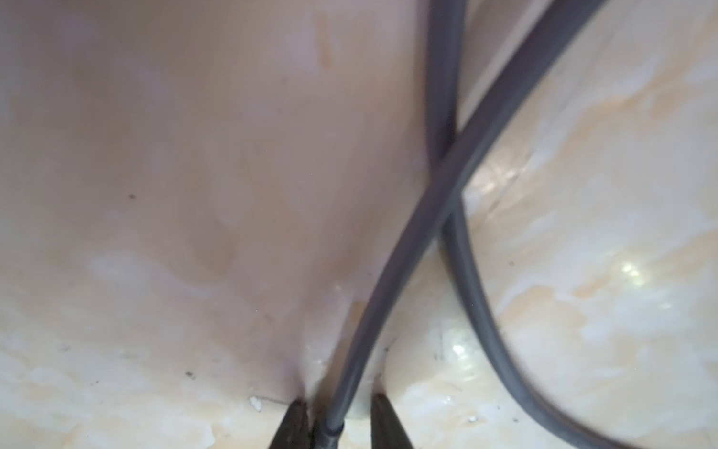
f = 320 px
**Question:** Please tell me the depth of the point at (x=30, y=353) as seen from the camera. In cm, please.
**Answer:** 8.5 cm

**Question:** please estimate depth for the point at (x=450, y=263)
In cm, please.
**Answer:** 6.6 cm

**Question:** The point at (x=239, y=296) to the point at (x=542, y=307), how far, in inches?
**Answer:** 2.7 in

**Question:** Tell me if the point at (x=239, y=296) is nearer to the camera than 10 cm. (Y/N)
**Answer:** Y

